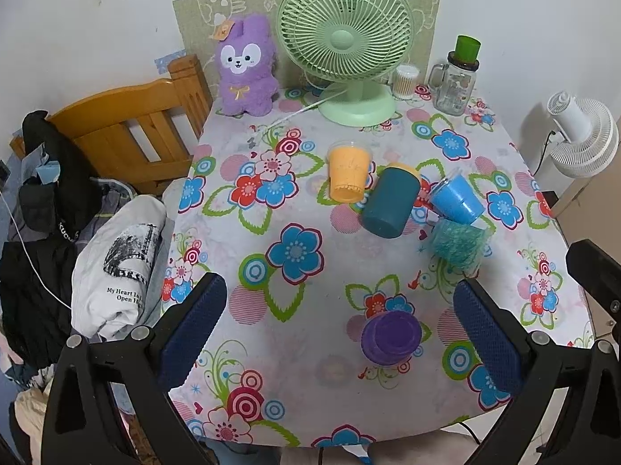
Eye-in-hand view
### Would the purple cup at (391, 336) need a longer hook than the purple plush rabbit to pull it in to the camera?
No.

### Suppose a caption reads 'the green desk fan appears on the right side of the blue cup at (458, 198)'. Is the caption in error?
Yes.

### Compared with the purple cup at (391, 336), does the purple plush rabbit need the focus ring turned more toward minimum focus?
No.

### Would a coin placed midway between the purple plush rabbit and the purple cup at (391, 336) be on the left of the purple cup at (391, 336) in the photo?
Yes.

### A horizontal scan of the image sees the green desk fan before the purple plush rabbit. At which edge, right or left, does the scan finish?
Left.

